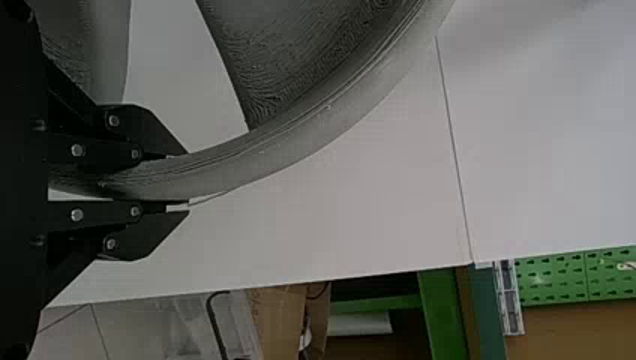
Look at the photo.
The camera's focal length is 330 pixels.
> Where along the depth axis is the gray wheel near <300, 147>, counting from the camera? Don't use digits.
Eleven centimetres.
